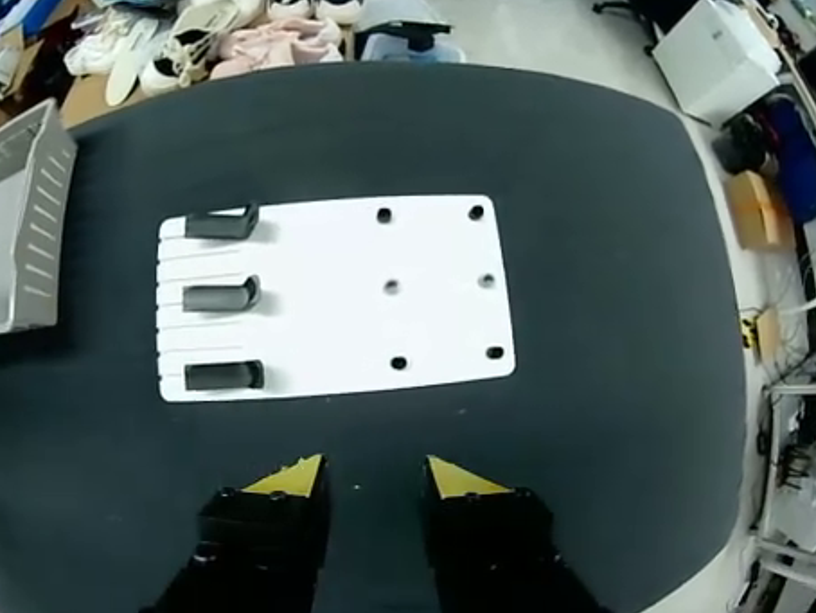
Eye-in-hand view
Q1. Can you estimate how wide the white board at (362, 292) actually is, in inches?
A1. 6.2 in

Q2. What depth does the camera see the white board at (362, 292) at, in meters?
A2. 0.301 m

